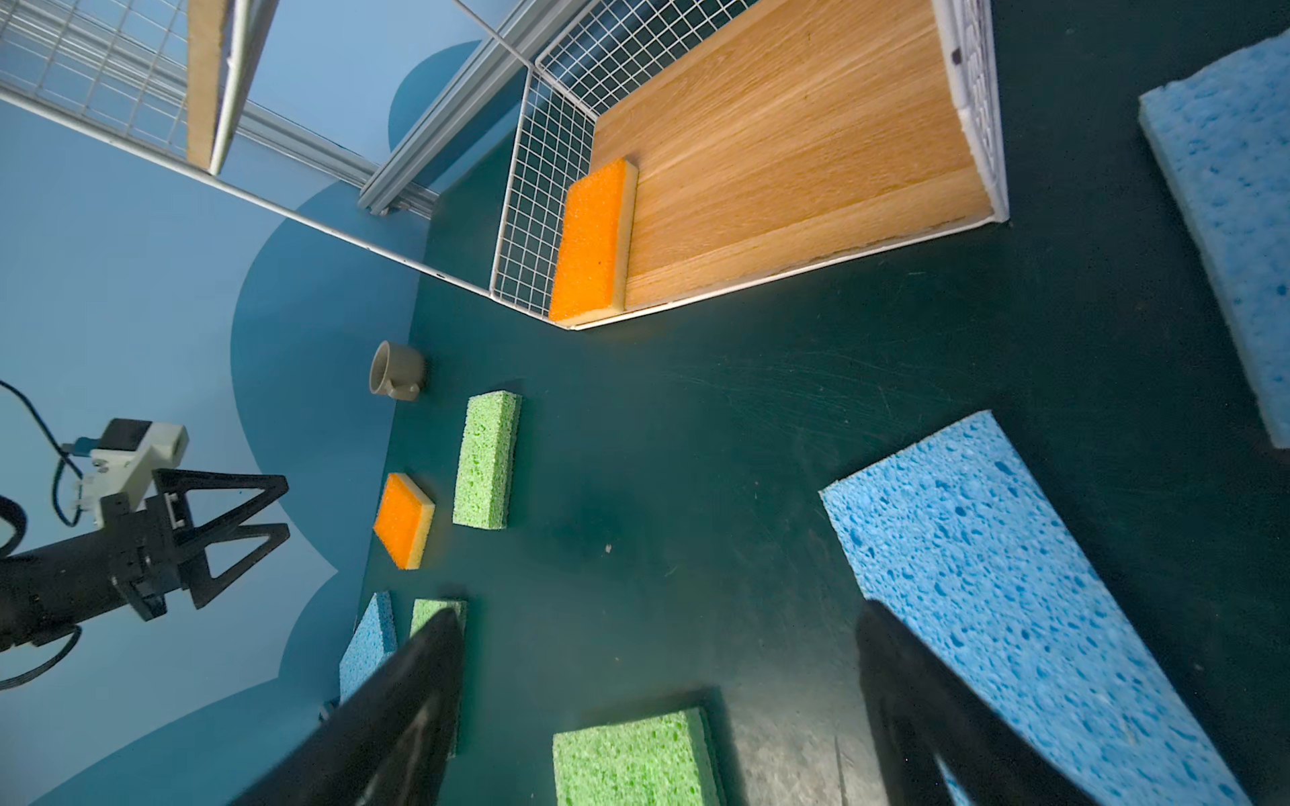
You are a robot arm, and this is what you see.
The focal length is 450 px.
1. Splitting the photo down the middle, which half would be safe to throw away if the blue sponge located at (x=961, y=549) is needed, right or left?
Left
2. If the picture stays fixed, which way must the frame move to put the blue sponge located at (x=961, y=549) in the centre, right or left?
Right
3. With a depth crop keeping only points farther than some threshold, which of the green sponge located at (x=481, y=499) or the blue sponge located at (x=961, y=549) could be kept while the other is removed?
The green sponge
